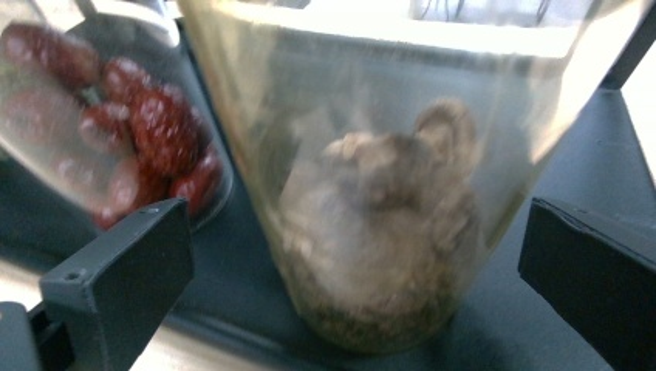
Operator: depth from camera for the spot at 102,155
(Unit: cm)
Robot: 12cm
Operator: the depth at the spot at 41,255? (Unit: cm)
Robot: 13cm
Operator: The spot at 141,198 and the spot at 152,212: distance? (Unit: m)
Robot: 0.05m
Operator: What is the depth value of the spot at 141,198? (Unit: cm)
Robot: 12cm
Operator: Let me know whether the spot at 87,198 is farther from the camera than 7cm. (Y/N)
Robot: Y
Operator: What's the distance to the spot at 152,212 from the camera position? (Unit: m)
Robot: 0.08m
